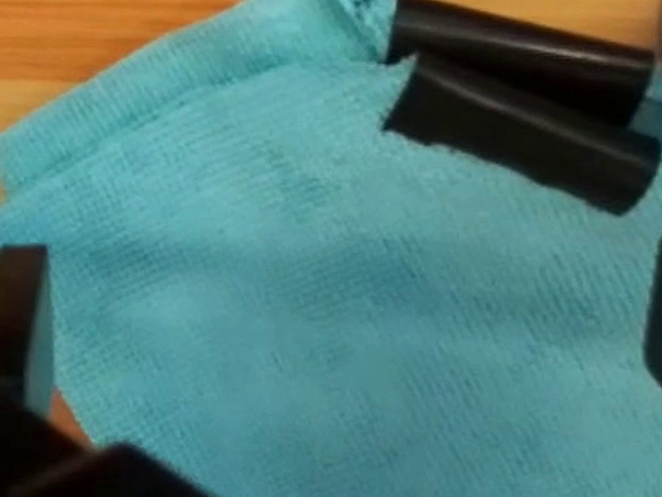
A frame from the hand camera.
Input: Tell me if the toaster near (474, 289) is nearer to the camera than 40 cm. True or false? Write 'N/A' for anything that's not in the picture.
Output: N/A
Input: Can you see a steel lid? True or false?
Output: false
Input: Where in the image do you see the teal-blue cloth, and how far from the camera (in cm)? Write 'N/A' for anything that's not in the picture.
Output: (382, 341), 25.7 cm
